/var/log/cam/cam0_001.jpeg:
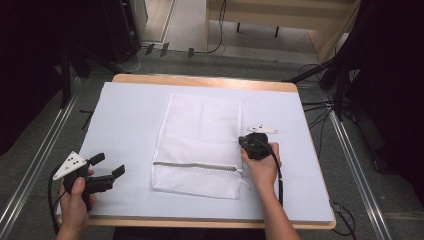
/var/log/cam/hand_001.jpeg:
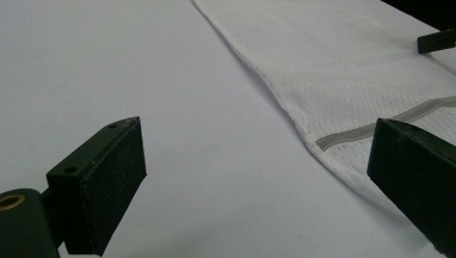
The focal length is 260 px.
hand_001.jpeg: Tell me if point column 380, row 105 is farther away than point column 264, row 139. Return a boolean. true
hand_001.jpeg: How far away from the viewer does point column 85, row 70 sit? 23.8 centimetres
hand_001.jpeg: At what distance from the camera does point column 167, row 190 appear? 16.8 centimetres
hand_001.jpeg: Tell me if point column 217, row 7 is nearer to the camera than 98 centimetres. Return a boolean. true
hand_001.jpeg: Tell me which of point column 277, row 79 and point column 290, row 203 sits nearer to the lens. point column 290, row 203
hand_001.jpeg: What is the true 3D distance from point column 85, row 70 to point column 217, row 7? 23.7 centimetres
